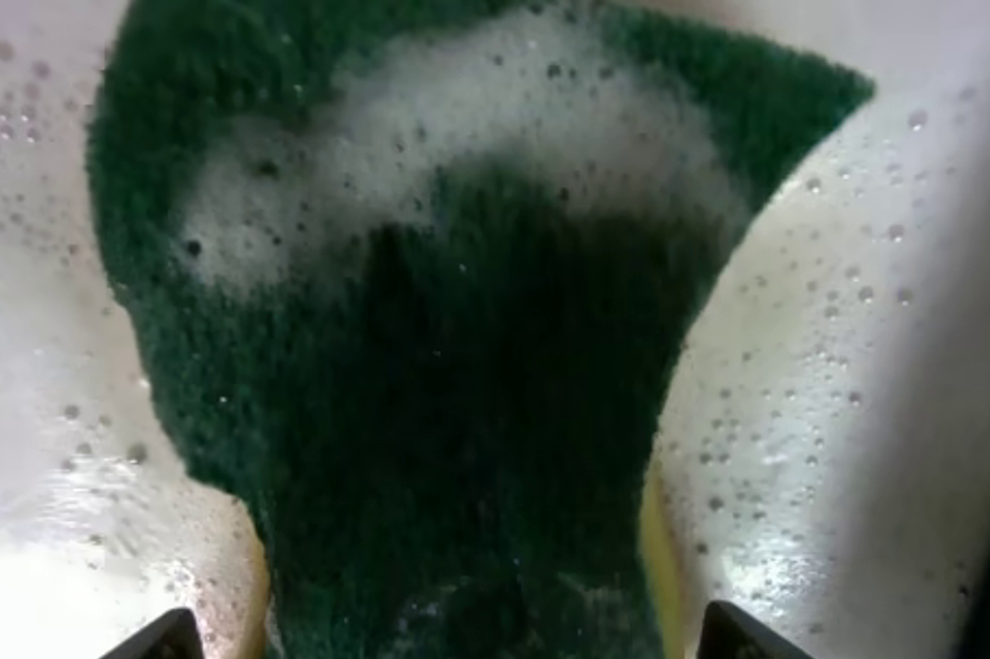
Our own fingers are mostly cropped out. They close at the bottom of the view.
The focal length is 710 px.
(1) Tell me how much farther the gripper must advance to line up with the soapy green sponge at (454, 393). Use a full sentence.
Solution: The axial distance from the jaws to the soapy green sponge at (454, 393) is 8 mm.
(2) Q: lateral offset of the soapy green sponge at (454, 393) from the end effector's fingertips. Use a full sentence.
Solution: Measured left/right from the fingertips, the soapy green sponge at (454, 393) sits 1 mm right.
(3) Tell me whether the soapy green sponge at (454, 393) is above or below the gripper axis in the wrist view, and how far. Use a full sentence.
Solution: In the wrist view, the vertical jog that puts the tool tip in line with the soapy green sponge at (454, 393) is 34 mm up.
